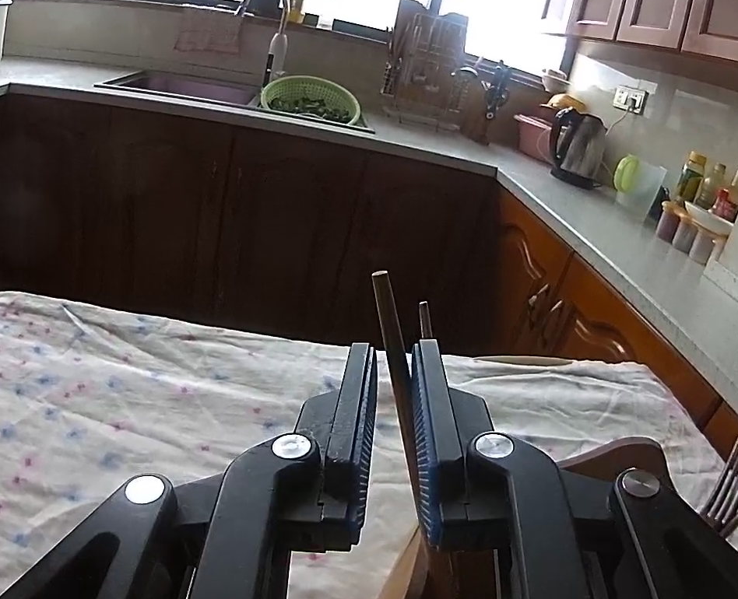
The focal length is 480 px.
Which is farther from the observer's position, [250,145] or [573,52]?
[573,52]

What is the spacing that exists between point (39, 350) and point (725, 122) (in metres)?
1.54

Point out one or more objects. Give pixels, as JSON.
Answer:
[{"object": "upright wooden chopstick", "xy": [393, 345]}]

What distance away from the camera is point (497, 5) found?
168.5 cm

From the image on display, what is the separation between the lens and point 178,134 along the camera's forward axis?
1113mm

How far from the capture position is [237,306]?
140.7cm

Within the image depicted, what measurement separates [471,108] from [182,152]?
97.3 centimetres

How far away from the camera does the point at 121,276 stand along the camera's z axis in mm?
1307

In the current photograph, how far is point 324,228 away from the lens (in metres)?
1.30

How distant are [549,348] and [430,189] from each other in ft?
1.82

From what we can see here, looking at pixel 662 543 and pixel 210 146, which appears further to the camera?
pixel 210 146

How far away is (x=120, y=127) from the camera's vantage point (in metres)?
1.08

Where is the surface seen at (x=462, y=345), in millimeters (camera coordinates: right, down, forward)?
(262, 135, 1351)

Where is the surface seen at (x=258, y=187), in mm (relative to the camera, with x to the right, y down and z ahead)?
(-294, -290, 1218)

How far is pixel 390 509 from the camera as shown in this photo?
1.075 ft

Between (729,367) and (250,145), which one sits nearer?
(729,367)

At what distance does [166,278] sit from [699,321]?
1.32 metres

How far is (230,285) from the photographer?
1.37 metres
